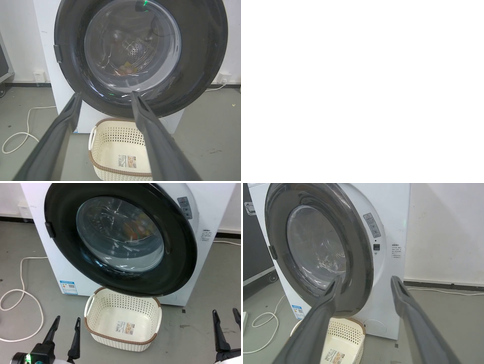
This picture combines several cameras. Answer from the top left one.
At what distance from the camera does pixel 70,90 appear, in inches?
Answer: 20.0 inches.
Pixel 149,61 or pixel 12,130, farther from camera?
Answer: Pixel 12,130.
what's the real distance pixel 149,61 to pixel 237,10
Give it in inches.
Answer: 37.3 inches.
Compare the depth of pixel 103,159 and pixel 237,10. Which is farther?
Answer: Pixel 237,10.
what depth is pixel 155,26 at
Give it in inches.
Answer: 16.9 inches.
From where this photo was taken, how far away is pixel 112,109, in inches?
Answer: 20.1 inches.
